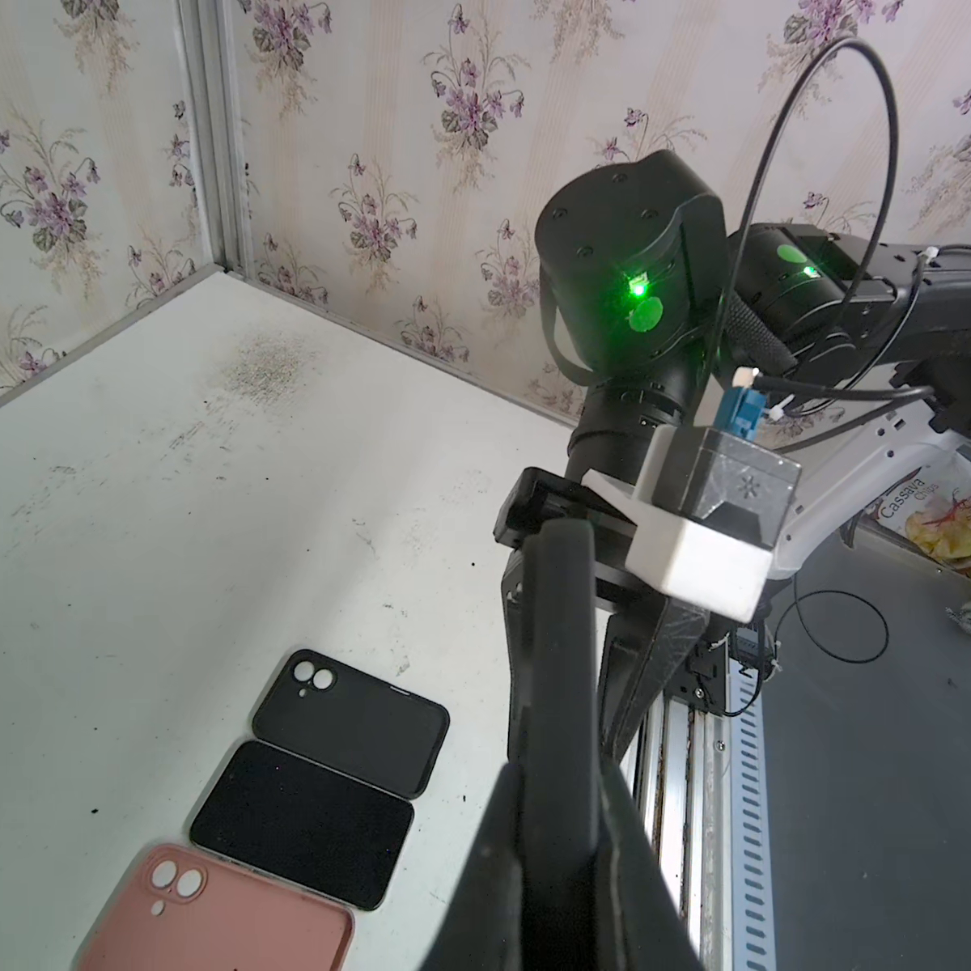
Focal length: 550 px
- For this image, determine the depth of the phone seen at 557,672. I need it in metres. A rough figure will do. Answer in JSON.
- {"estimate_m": 0.08}
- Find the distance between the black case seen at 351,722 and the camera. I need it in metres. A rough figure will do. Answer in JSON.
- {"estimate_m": 0.46}
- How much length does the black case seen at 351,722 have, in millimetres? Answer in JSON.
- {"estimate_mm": 153}
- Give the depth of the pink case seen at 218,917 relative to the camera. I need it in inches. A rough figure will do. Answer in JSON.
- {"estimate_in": 14}
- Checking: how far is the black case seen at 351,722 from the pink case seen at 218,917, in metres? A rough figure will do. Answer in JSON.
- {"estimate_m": 0.14}
